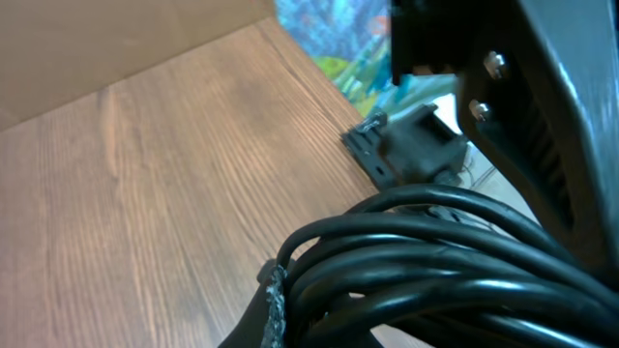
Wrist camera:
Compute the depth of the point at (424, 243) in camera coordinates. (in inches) Roughly 3.1 inches from the viewpoint.
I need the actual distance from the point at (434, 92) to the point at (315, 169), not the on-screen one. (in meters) That's roughly 1.105 meters.
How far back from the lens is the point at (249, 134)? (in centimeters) The depth is 55.7 centimeters.
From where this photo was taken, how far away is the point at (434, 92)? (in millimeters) About 1396 millimeters.
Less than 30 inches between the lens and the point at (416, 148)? yes
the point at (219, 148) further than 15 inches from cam yes
